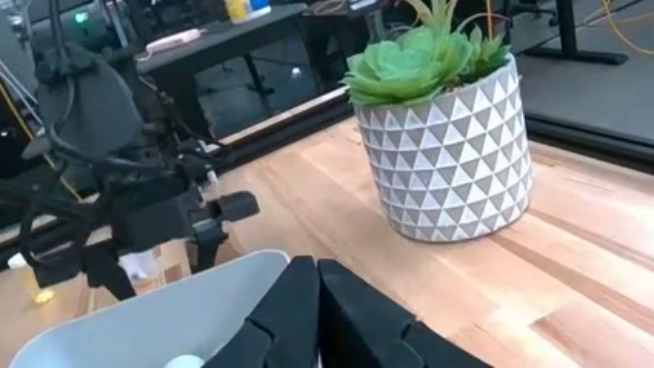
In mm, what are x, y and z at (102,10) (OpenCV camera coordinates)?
(-183, -142, 389)

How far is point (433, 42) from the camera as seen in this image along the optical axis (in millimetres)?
399

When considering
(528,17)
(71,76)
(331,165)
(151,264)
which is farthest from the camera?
(528,17)

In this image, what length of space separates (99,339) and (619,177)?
1.440 feet

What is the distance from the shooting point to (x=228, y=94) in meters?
3.541

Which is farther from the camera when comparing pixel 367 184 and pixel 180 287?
pixel 367 184

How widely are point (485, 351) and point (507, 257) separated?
9.6 cm

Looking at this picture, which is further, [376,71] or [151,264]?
[151,264]

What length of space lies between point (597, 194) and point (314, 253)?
0.806 feet

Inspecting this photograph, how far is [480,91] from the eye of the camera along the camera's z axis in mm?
377

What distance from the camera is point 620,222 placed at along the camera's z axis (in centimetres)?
39.3

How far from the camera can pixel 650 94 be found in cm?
261.4

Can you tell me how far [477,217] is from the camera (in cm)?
41.5

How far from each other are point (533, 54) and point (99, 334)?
153.79 inches

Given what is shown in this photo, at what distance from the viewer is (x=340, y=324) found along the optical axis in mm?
79

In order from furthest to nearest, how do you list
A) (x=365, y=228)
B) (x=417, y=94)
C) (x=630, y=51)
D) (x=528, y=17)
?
(x=528, y=17) > (x=630, y=51) > (x=365, y=228) > (x=417, y=94)

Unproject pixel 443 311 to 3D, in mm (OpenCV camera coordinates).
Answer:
(82, 91, 363)

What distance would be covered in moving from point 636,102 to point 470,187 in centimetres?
261.9

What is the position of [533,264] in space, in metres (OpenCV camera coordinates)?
(0.150, 0.059, 0.381)

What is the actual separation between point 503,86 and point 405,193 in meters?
0.110

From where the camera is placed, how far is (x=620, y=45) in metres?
3.317

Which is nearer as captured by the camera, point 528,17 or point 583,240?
point 583,240

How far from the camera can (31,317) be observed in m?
0.531
